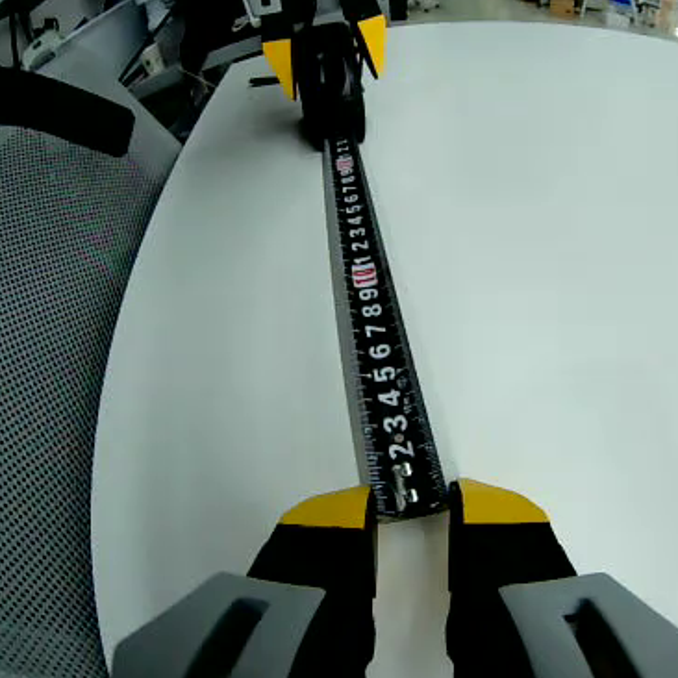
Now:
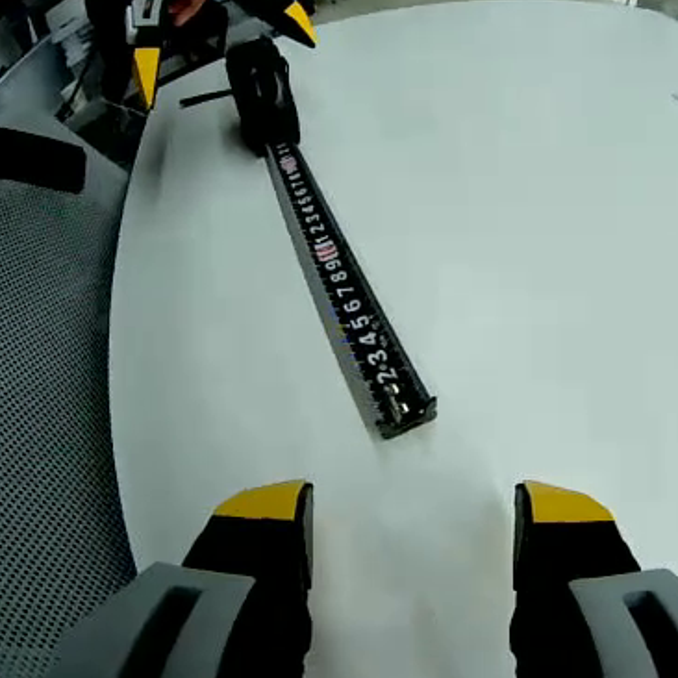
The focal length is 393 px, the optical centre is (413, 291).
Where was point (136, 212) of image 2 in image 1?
[179, 186]
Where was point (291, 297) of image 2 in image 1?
[317, 315]
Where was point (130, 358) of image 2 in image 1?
[134, 343]
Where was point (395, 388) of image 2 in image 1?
[411, 453]
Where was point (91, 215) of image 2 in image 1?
[131, 183]
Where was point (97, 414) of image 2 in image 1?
[95, 388]
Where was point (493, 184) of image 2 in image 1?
[569, 225]
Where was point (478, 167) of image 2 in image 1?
[555, 203]
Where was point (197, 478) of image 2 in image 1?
[172, 492]
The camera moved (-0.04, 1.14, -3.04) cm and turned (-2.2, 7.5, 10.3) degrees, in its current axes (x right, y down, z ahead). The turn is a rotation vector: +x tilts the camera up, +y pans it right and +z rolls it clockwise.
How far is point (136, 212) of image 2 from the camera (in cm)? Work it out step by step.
Same point in image 1: (179, 186)
Lens distortion: too large to triangulate
Depth by eye ≈ 26.5 cm
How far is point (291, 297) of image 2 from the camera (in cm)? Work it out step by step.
Same point in image 1: (317, 315)
Lens distortion: small
Corrected for the turn = (317, 315) rotated by (2.2, -7.5, -10.3) degrees = (266, 323)
Parallax in y = 323 - 297 = 26 px
Pixels from centre = 323 - 291 = 32 px
Depth = (focal length · move down - pixels from centre · move ahead) / parallax = (393 · 1.14 - 32 · (-3.04)) / 26 = (448.02 - (-97.28)) / 26 = 545.3 / 26 = 21.0 cm
